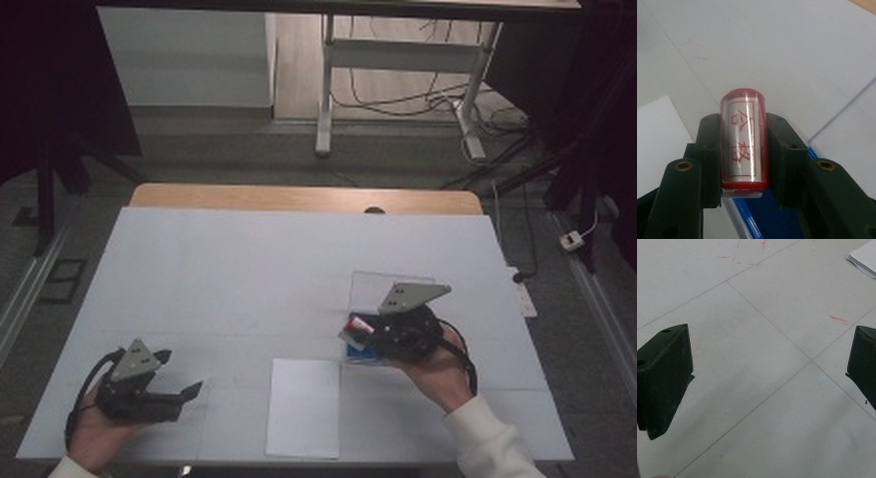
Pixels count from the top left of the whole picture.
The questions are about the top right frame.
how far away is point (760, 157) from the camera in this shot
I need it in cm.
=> 8.8
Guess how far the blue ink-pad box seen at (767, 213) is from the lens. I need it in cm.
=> 16.7
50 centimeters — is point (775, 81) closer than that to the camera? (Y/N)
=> Y.
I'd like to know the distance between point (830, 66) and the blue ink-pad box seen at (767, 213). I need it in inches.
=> 8.1
